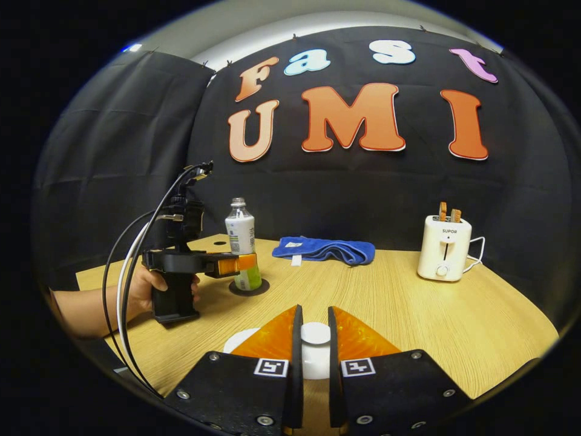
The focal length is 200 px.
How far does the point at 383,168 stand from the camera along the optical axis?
0.56 metres

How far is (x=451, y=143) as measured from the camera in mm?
405

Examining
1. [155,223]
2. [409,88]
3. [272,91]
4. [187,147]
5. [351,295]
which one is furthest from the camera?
[187,147]

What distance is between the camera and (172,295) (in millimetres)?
239

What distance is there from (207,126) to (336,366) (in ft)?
4.00

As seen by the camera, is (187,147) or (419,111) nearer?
(419,111)

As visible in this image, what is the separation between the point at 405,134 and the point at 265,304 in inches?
26.40

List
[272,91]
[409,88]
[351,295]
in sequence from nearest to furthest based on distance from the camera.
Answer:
[351,295], [409,88], [272,91]

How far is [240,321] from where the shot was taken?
0.28 metres

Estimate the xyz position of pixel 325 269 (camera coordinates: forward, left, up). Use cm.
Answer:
(52.7, -9.9, -16.7)

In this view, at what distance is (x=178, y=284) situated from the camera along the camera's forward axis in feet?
0.82

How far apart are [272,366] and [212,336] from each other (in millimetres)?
245

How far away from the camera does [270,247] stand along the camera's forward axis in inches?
29.94

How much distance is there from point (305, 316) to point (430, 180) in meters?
0.57

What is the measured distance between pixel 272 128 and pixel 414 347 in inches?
34.39

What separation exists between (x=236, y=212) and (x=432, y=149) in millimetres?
604

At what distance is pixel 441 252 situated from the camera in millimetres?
336

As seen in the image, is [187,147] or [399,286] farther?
[187,147]

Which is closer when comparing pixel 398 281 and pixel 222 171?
pixel 398 281

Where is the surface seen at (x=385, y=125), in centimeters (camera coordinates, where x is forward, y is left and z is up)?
(51.6, -30.5, 35.5)

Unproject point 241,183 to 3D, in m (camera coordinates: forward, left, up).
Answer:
(0.842, 0.223, 0.175)

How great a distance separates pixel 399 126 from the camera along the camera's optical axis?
492 mm

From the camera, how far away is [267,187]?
2.602 feet
